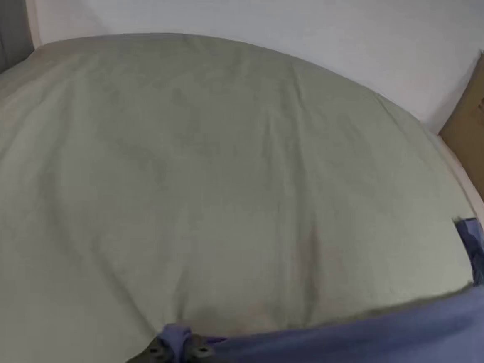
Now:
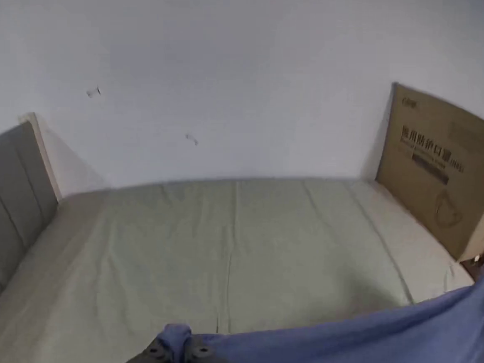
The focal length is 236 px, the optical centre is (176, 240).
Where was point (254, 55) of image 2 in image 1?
out of view
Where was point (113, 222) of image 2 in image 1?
[97, 57]
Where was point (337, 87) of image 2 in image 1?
out of view
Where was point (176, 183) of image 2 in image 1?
[204, 39]
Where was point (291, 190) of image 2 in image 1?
[362, 94]
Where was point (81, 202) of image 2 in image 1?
[63, 46]
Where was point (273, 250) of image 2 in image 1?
[358, 139]
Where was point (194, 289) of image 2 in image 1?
[223, 146]
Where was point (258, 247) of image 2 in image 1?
[336, 126]
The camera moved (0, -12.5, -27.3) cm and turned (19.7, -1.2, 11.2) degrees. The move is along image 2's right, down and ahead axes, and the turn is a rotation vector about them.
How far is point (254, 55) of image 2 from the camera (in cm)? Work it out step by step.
In image 1: out of view, so can't triangulate
Depth by eye ~ 61.3 cm
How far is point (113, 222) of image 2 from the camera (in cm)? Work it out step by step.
In image 1: (97, 57)
Lens distortion: too large to triangulate
Depth by eye ~ 72.5 cm
